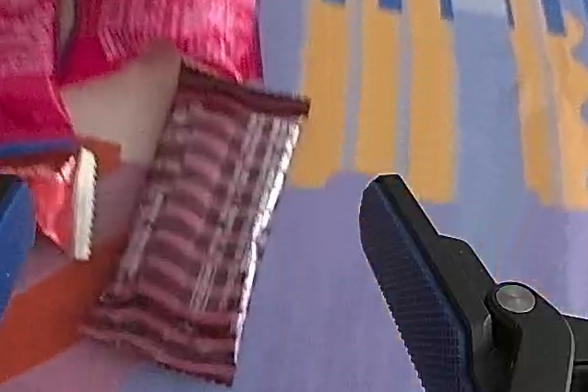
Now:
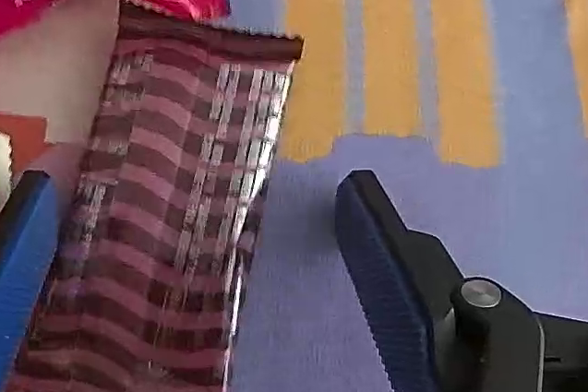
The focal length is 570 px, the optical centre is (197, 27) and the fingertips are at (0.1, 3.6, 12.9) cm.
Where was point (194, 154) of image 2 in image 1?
[228, 175]
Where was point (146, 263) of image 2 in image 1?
[188, 248]
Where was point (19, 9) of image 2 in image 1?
[110, 63]
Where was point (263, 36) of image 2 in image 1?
[282, 96]
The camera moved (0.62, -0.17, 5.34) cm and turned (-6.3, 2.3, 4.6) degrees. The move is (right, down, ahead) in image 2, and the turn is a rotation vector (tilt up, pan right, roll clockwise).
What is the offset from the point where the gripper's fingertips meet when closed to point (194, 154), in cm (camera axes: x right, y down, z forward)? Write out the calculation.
Match in image 1: (228, 175)
Lens distortion: small
With the camera's turn undone = (228, 175) rotated by (6.3, -2.3, -4.6) degrees = (214, 108)
Shift in y = 108 - 154 = -46 px
Pixels from centre = 108 - 27 = 81 px
Depth = (focal length × move down - pixels from centre × move ahead) / shift = (570 × (-0.17) - 81 × 5.34) / (-46) = (-96.9 - 432.54) / (-46) = -529.44 / (-46) = 11.5 cm
Right of the camera = (x - centre x) × depth / focal length = (194 - 197) × 11.5 / 570 = -0.1 cm
Down from the camera = (y - centre y) × depth / focal length = (154 - 27) × 11.5 / 570 = 2.6 cm
From the fingertips = (right, down, depth) - fingertips = (-0.1, 2.6, 11.5) - (0.1, 3.6, 12.9) = (-0.2, -1.0, -1.4) cm
Between the fingers? maybe
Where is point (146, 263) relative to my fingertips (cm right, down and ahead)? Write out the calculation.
Match in image 1: (188, 248)
Lens distortion: noticeable, but triangulation still works here
With the camera's turn undone = (188, 248) rotated by (6.3, -2.3, -4.6) degrees = (181, 180)
Shift in y = 180 - 263 = -83 px
Pixels from centre = 180 - 27 = 153 px
Depth = (focal length × move down - pixels from centre × move ahead) / shift = (570 × (-0.17) - 153 × 5.34) / (-83) = (-96.9 - 817.02) / (-83) = -913.92 / (-83) = 11.0 cm
Right of the camera ≈ -1.1 cm
Down from the camera ≈ 4.9 cm
From the fingertips = (right, down, depth) - fingertips = (-1.1, 4.9, 11.0) - (0.1, 3.6, 12.9) = (-1.2, 1.3, -1.9) cm
Between the fingers? yes
